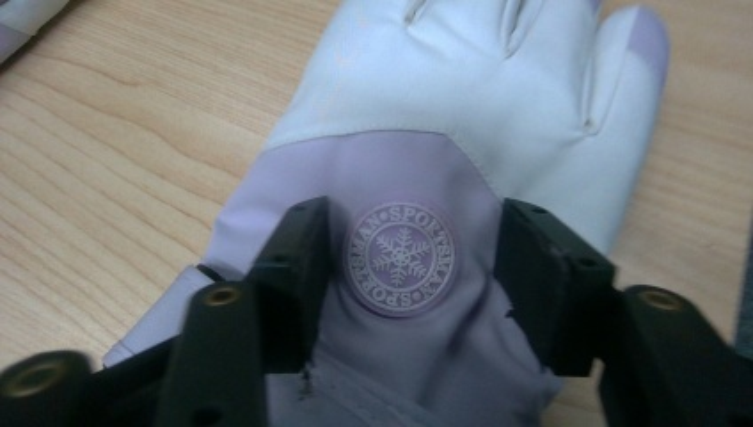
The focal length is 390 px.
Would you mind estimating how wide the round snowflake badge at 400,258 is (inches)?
~1.1in
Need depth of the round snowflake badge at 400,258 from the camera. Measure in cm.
~9.7cm
